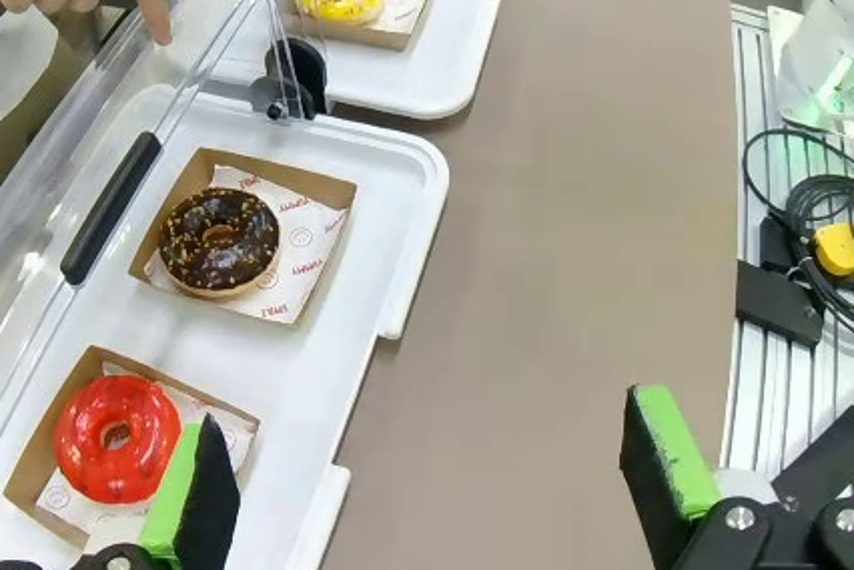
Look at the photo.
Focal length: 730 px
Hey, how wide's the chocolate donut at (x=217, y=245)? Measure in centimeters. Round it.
About 9 centimeters across.
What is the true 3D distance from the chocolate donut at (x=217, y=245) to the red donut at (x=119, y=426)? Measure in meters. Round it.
Roughly 0.15 meters.
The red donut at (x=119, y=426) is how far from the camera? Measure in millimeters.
It's 457 millimeters away.
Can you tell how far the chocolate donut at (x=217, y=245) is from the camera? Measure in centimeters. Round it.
Estimated at 53 centimeters.
